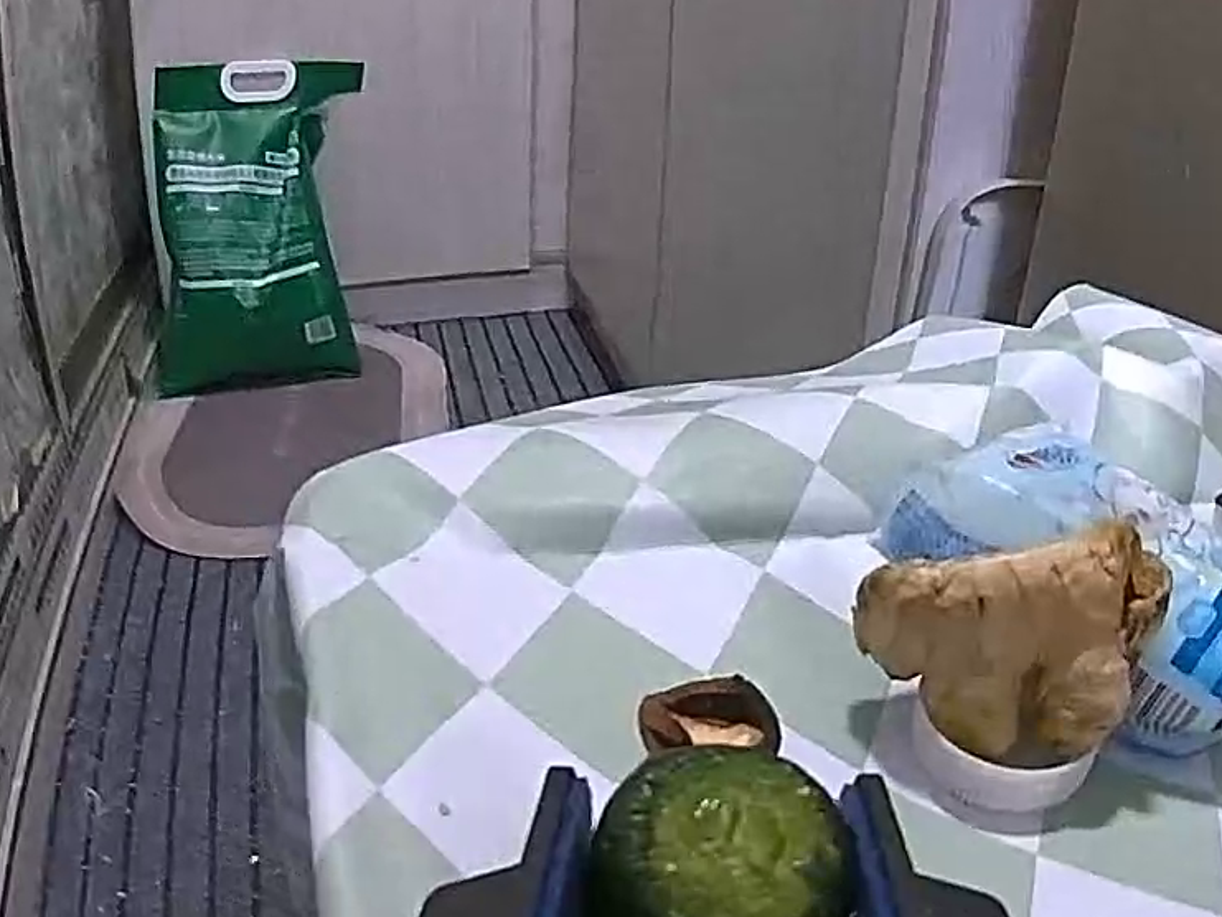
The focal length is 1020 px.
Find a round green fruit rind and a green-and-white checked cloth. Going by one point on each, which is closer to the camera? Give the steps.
Round green fruit rind: pixel (719, 868), depth ≈ 10.1 cm
Green-and-white checked cloth: pixel (558, 543), depth ≈ 18.7 cm
Compare the depths: 10.1 < 18.7
Closer: round green fruit rind
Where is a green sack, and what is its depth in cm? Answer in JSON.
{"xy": [253, 221], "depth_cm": 110.0}
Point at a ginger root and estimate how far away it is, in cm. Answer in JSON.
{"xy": [1011, 634], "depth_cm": 14.4}
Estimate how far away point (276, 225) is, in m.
1.114
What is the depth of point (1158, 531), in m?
0.169
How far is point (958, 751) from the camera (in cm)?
14.7
